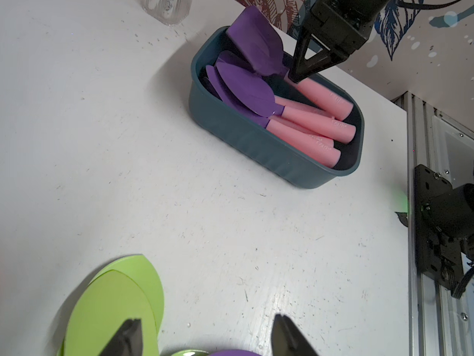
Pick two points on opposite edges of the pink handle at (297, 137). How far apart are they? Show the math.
Physical span ≈ 10.0 cm
Edge pixels: (269, 121), (337, 160)
Apparent span = √((337 - 269)² + (160 - 121)²) = 78 px
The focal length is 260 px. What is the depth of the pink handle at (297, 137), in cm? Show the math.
Depth = focal length × physical span / apparent span = 260 × 10.0 / 78 = 33.3 cm
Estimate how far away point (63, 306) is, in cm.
22.3
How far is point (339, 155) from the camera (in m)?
0.340
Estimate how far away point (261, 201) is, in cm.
33.4
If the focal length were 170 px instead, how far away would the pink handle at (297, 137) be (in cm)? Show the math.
Depth = focal length × physical span / apparent span = 170 × 10.0 / 78 = 21.8 cm
